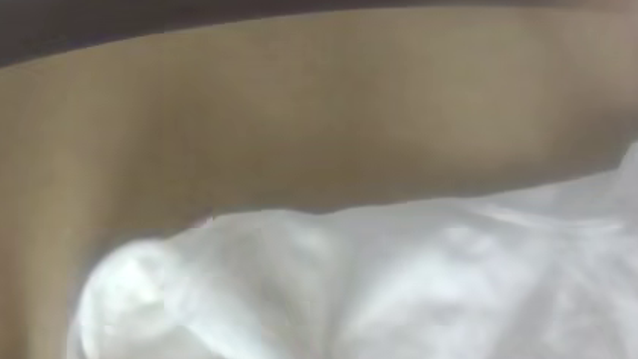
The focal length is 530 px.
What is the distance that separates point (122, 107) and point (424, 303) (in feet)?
0.34

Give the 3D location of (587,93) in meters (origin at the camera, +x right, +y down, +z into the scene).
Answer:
(0.172, -0.058, 0.298)

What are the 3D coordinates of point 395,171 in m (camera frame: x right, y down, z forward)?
(0.027, -0.003, 0.183)

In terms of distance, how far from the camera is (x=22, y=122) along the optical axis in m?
0.13

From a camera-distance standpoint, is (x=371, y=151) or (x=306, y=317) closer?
(x=306, y=317)

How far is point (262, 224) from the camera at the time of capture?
0.457 feet

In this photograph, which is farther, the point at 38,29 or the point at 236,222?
the point at 38,29

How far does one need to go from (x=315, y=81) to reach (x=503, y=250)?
0.09m

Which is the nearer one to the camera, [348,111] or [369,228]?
[369,228]

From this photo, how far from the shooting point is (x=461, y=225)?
0.17 metres

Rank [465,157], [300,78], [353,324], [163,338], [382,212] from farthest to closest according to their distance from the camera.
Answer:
1. [465,157]
2. [300,78]
3. [382,212]
4. [353,324]
5. [163,338]

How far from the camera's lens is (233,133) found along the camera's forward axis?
0.520 feet

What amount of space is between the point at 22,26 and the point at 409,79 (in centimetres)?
30.2

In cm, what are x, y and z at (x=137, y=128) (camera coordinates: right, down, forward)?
(-5.1, -1.5, 14.4)

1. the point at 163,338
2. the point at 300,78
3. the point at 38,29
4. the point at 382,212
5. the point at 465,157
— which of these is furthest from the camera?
the point at 38,29

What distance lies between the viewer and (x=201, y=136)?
153 mm

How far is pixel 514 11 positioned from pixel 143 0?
28.6cm

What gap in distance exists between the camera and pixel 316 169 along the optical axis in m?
0.17

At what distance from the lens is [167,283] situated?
0.12 meters

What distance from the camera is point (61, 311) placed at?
0.370 ft

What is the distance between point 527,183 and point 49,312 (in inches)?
7.70

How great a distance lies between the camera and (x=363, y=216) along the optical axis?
0.16 meters

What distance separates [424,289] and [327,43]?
0.323 ft
